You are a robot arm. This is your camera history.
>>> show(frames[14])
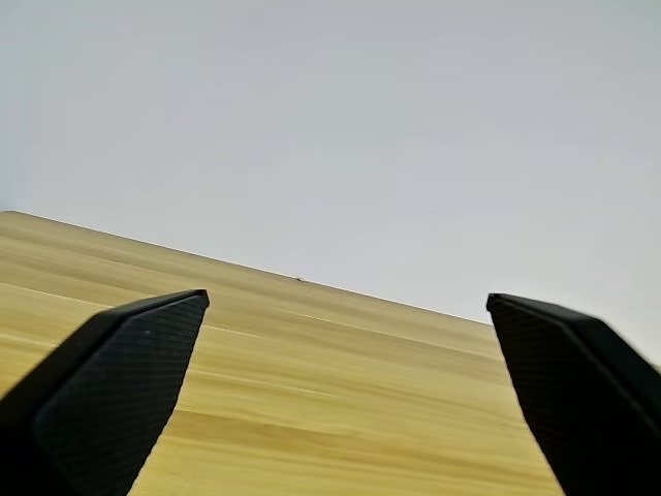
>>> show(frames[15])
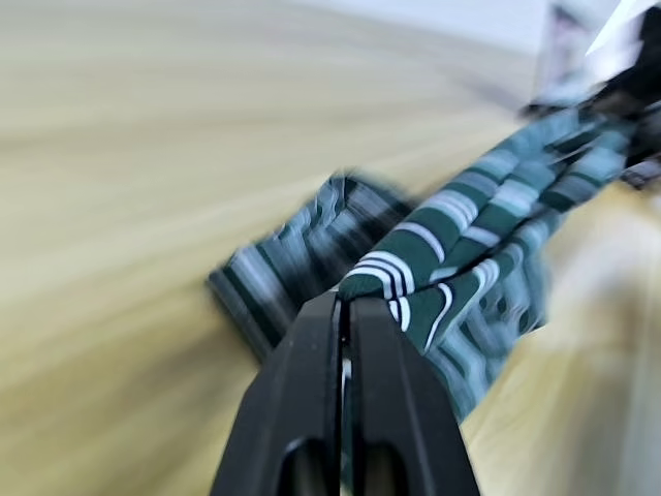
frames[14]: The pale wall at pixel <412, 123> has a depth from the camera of 27.7 inches.
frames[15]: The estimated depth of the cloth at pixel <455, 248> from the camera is 5.8 inches.
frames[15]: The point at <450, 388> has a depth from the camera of 7.0 inches.
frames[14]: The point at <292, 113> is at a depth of 26.6 inches.
